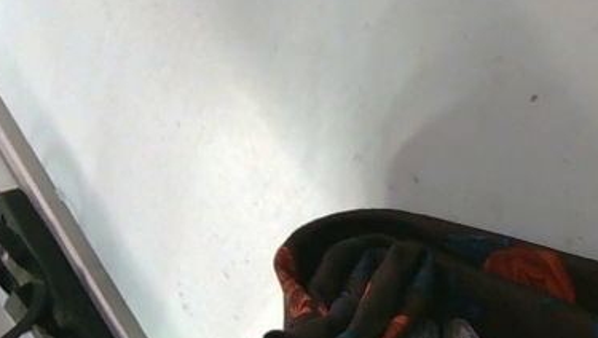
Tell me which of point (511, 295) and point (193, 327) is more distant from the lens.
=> point (193, 327)
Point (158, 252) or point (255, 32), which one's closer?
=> point (255, 32)
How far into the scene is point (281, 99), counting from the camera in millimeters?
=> 186 mm
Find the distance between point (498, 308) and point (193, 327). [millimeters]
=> 157 mm
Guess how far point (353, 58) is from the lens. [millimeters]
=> 161 mm
